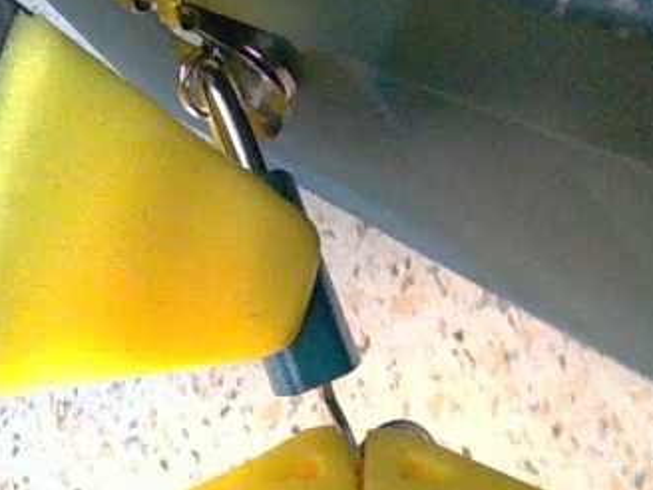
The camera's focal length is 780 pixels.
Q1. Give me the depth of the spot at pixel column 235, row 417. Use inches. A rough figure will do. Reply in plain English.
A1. Its depth is about 7 inches.

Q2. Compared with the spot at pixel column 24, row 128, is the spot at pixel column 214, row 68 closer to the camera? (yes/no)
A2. no

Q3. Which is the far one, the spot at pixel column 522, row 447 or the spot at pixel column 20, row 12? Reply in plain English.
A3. The spot at pixel column 522, row 447 is deeper.

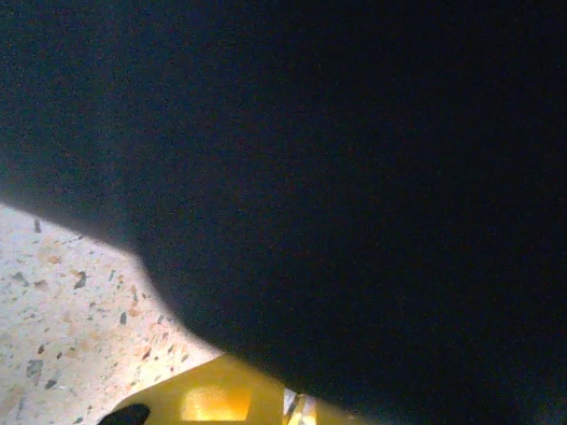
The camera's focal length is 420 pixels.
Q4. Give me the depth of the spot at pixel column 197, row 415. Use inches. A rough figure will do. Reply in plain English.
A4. Its depth is about 3 inches.

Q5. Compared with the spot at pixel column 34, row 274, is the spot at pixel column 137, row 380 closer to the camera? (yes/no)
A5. no

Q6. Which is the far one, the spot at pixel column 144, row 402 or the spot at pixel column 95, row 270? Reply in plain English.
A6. The spot at pixel column 95, row 270 is deeper.

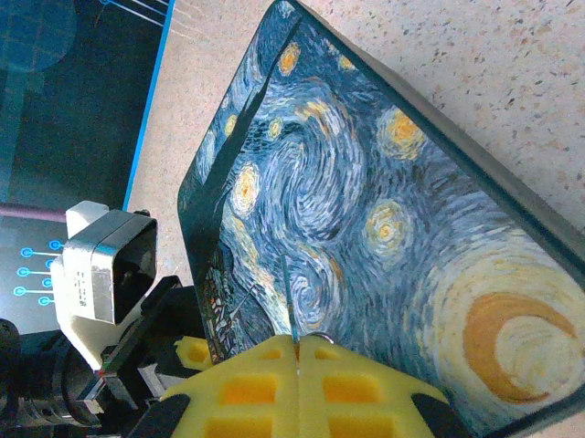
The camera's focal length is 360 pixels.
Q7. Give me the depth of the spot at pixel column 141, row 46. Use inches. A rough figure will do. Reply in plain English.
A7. Its depth is about 25 inches.

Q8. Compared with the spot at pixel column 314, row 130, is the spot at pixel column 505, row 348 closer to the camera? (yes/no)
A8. yes

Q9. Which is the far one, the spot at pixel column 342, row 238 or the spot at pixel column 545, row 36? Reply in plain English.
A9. The spot at pixel column 545, row 36 is deeper.

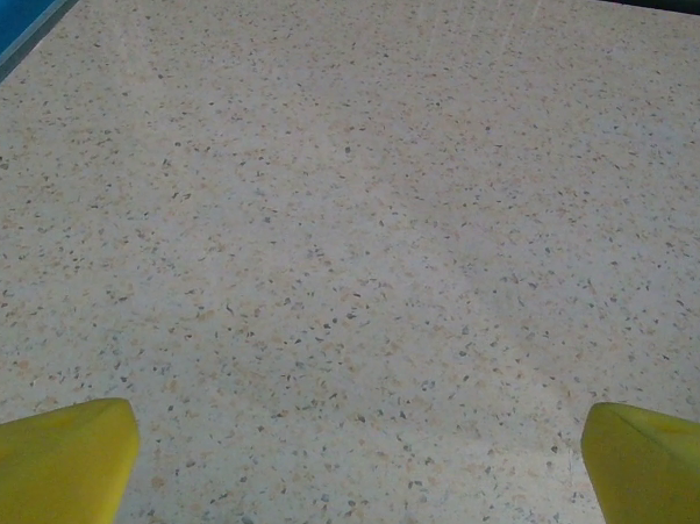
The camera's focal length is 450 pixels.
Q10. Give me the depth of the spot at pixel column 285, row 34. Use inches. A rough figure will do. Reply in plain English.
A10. Its depth is about 13 inches.

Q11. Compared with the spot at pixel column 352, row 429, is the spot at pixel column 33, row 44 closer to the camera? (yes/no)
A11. no

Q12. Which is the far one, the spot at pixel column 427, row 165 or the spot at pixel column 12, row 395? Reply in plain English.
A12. The spot at pixel column 427, row 165 is deeper.

